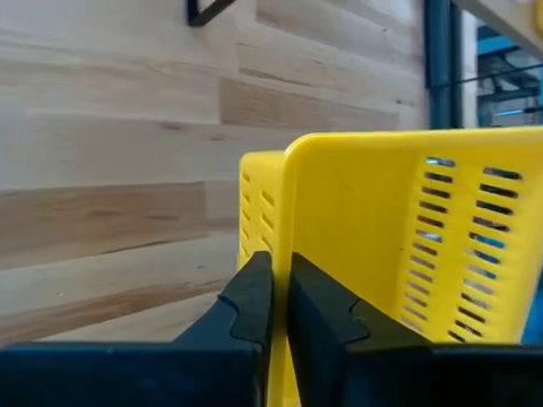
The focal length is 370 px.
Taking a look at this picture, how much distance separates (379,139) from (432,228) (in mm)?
91

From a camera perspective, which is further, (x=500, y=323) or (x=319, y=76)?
(x=319, y=76)

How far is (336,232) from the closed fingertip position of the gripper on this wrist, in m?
0.062

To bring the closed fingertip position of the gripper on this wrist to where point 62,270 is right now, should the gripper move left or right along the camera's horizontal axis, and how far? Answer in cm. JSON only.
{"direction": "left", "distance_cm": 13.2}

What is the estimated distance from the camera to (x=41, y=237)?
208 millimetres

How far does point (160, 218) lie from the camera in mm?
260

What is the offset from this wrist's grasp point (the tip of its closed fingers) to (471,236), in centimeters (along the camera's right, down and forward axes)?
(8.0, -0.6, 4.8)

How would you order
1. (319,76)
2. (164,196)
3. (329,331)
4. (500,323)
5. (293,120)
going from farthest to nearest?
(319,76) > (293,120) > (164,196) > (500,323) > (329,331)

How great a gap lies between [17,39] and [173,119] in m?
0.103

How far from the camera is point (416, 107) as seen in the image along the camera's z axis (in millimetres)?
525

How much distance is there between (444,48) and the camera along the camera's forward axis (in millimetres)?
548

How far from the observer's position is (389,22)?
1.546 ft

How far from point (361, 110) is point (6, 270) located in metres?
0.375

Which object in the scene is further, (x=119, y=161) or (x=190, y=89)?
(x=190, y=89)

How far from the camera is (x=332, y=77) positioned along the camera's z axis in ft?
1.289

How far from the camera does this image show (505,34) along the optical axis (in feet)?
1.115

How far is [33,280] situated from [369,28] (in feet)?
1.409

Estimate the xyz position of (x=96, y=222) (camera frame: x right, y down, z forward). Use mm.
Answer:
(-113, 12, 229)

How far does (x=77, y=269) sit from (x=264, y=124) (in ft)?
0.628

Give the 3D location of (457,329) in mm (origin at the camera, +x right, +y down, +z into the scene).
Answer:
(80, 54, 161)

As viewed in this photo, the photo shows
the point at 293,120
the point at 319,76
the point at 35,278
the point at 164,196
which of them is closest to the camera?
the point at 35,278

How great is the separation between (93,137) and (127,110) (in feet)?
0.099

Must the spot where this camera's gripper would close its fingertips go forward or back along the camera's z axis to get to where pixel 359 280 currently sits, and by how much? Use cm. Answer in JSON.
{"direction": "forward", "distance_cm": 6.3}

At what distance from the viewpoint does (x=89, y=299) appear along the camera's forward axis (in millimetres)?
227

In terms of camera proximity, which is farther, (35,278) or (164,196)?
(164,196)

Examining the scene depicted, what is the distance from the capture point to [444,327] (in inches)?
6.53

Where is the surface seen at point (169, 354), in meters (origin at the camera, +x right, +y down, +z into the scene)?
(-0.010, 0.014, 0.033)
